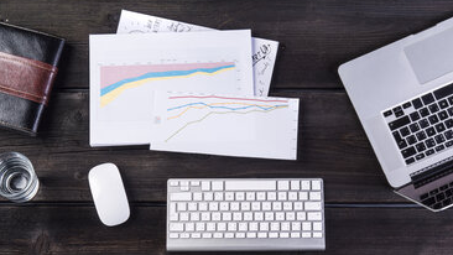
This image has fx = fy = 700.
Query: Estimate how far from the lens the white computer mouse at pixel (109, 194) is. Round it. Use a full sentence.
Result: In this image, the depth of the white computer mouse at pixel (109, 194) is roughly 49 inches.
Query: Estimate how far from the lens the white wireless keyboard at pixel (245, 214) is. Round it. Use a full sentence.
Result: In this image, the depth of the white wireless keyboard at pixel (245, 214) is roughly 48 inches.
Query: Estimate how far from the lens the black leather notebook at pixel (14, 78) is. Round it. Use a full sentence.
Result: In this image, the depth of the black leather notebook at pixel (14, 78) is roughly 48 inches.
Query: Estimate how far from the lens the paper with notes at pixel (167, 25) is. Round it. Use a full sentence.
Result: In this image, the depth of the paper with notes at pixel (167, 25) is roughly 50 inches.
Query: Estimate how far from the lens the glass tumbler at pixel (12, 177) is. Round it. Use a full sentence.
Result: In this image, the depth of the glass tumbler at pixel (12, 177) is roughly 50 inches.
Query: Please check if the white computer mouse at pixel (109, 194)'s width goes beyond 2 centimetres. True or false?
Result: true
